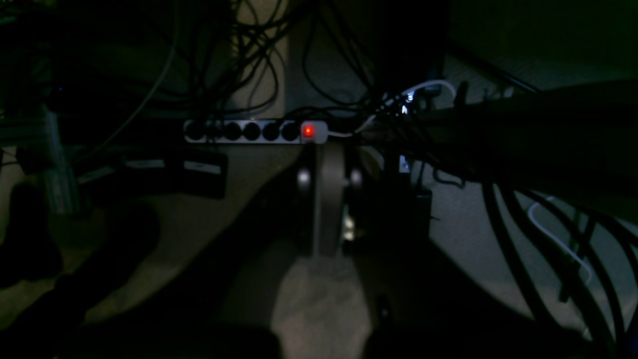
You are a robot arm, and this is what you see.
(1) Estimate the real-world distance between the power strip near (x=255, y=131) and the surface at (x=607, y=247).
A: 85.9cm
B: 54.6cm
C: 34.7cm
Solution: A
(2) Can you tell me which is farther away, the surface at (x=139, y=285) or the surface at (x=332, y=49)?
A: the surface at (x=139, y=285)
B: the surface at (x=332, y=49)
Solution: A
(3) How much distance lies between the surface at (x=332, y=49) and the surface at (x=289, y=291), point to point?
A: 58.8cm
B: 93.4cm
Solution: A
